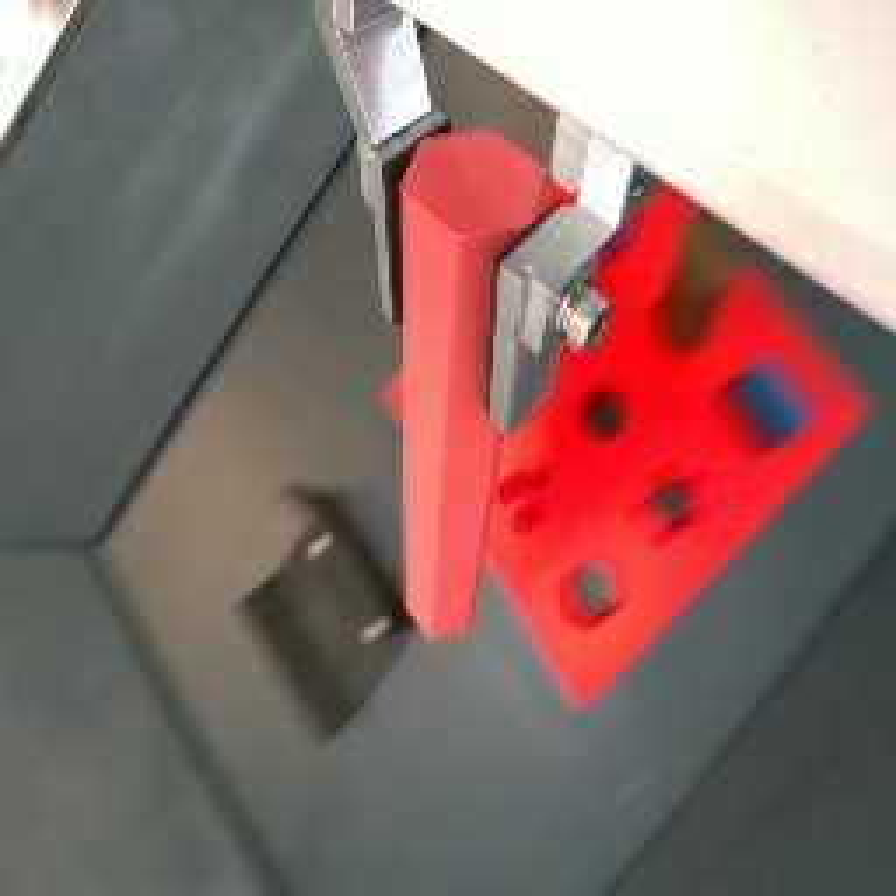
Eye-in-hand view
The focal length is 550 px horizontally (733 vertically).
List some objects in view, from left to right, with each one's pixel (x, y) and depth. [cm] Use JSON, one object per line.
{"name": "red shape sorter board", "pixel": [649, 463], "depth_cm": 37.4}
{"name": "blue block", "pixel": [764, 400], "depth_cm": 31.2}

